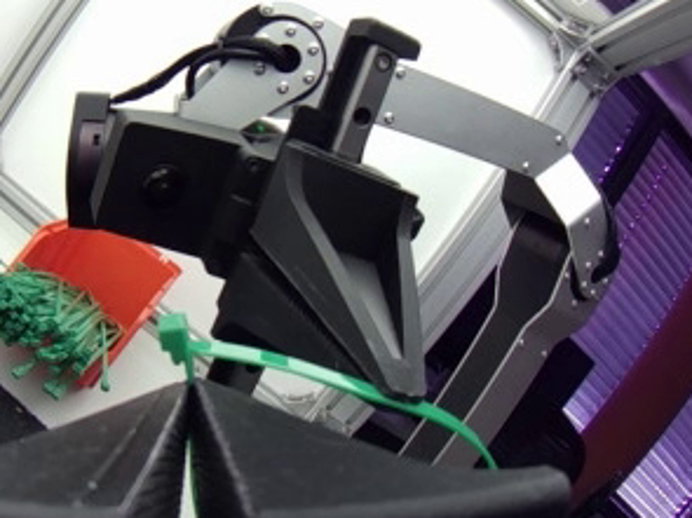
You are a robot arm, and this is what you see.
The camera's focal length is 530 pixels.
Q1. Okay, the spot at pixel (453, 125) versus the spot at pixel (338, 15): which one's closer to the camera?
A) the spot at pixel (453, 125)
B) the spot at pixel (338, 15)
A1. A

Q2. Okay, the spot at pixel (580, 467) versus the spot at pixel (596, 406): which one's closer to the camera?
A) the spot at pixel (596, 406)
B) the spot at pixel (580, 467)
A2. B

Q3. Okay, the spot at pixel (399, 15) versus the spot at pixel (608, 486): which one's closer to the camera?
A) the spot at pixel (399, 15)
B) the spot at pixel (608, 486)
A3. A

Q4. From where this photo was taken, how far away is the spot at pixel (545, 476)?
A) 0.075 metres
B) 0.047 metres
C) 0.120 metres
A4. B

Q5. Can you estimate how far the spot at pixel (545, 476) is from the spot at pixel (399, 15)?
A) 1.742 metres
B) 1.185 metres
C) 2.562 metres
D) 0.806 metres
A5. D

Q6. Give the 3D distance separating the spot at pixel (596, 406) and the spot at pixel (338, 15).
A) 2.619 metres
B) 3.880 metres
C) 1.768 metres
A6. A

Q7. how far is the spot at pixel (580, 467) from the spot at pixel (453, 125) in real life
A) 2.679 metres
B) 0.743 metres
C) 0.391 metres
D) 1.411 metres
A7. D

